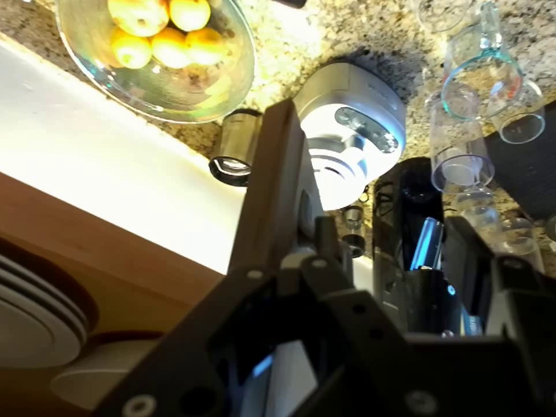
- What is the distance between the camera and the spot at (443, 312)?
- 30.4in from the camera.
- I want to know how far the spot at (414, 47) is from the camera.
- It's roughly 27.5in from the lens.
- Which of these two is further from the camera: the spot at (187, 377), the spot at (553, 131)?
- That's the spot at (553, 131).
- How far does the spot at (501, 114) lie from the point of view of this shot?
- 29.2in, roughly.
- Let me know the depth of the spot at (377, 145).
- Depth: 27.8in.
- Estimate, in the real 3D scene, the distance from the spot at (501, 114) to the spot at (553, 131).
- About 4.9in apart.
